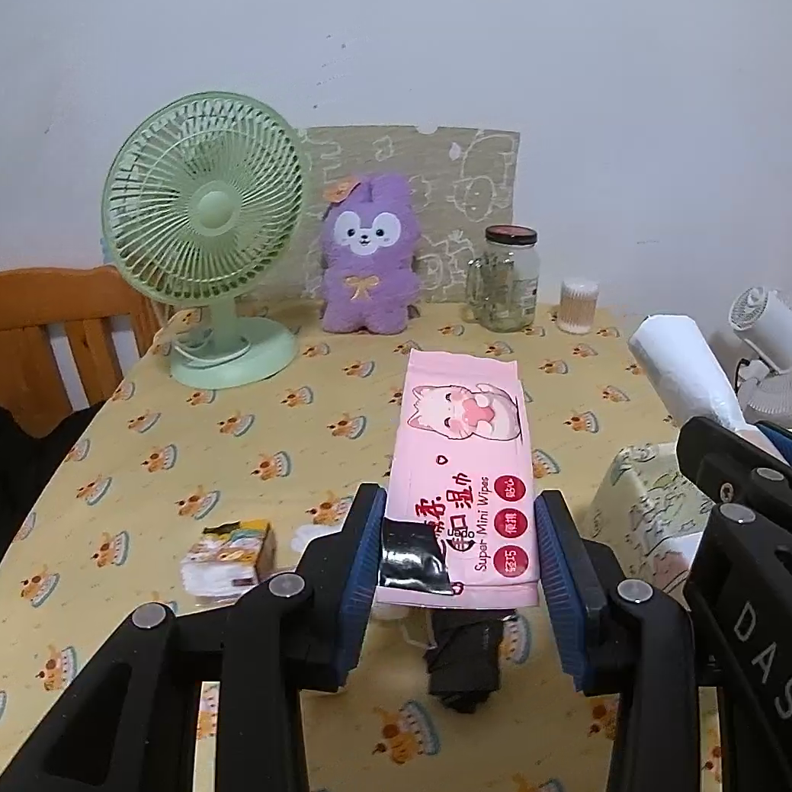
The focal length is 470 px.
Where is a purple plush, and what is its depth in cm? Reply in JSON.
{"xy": [373, 231], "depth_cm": 59.9}
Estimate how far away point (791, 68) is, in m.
0.59
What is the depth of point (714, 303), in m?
0.82
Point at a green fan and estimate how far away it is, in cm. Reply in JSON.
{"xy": [203, 190], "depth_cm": 35.9}
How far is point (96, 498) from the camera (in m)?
0.32
